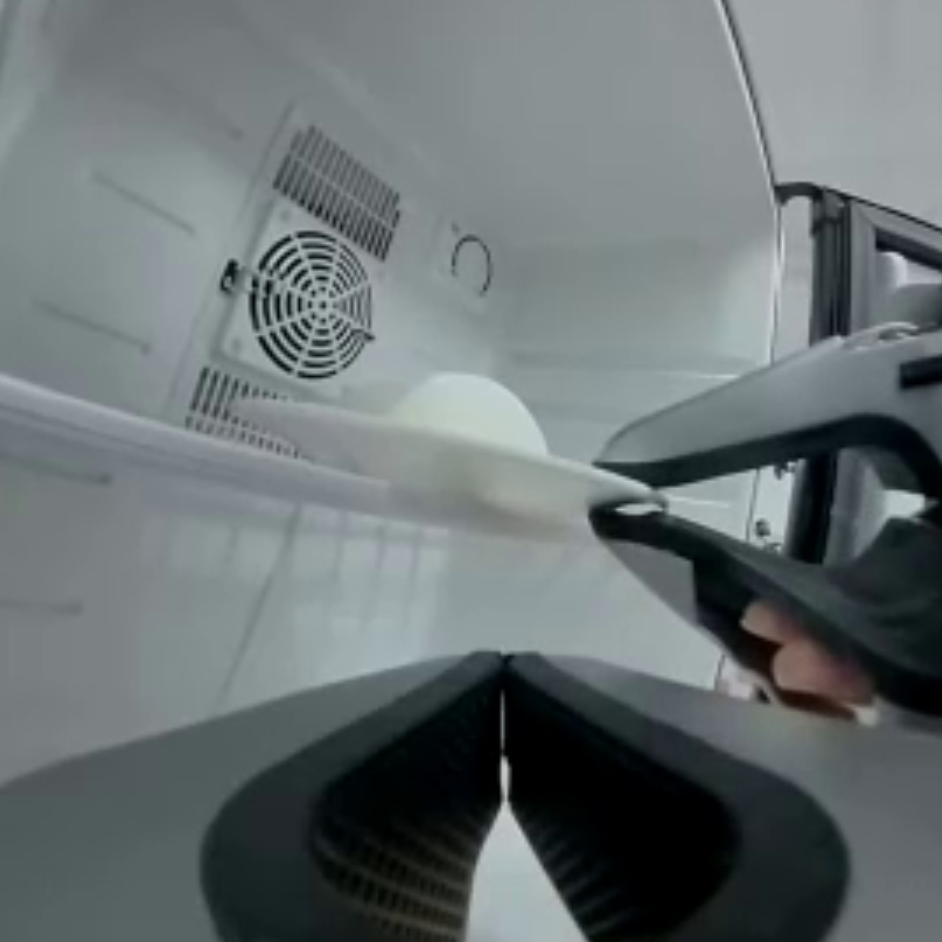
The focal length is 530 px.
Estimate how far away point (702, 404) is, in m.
0.138
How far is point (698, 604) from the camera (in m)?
0.124
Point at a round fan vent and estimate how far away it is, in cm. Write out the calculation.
Position in the image: (309, 288)
Opposite edges: (305, 232), (314, 378)
Size in pixels = √((314 − 305)² + (378 − 232)²) = 146 px
Physical size ≈ 8.0 cm
Distance from the camera = focal length × physical size / size in pixels = 530 × 8.0 / 146 = 29.0 cm
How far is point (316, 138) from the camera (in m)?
0.272
